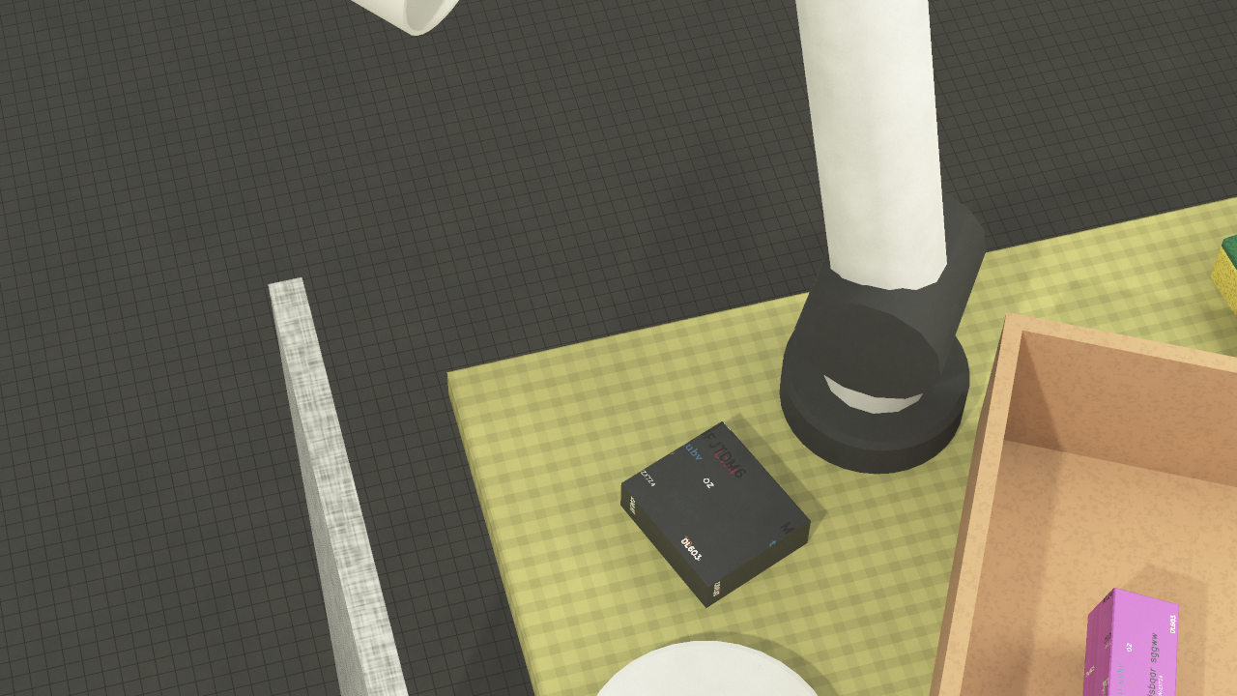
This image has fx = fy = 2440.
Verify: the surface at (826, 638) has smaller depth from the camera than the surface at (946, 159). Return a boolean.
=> true
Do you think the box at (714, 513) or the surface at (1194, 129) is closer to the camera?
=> box at (714, 513)
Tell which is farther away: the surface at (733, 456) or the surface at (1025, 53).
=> surface at (1025, 53)
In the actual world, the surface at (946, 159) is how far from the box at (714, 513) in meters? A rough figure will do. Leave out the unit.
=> 1.3
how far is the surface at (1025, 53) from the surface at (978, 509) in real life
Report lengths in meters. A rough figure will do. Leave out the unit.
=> 1.5
